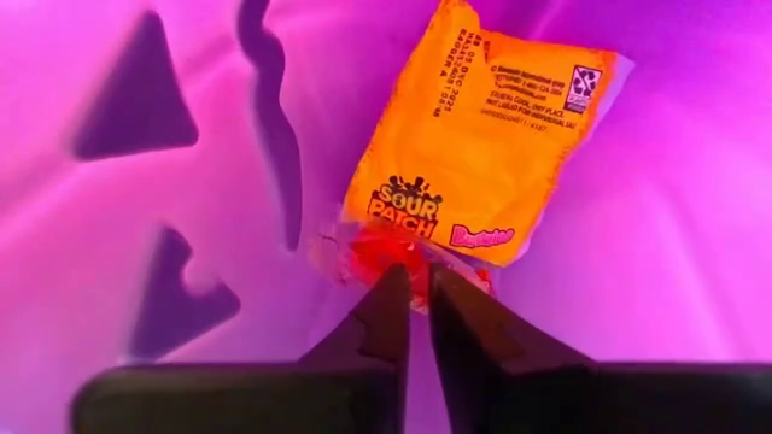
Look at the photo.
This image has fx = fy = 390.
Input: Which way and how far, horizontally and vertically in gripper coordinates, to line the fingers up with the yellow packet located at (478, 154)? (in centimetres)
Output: right by 1.6 cm; up by 3.4 cm
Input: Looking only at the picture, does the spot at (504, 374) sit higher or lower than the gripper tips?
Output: lower
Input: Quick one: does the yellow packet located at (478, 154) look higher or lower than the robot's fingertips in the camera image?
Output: higher
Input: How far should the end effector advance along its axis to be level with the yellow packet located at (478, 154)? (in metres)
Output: 0.012 m
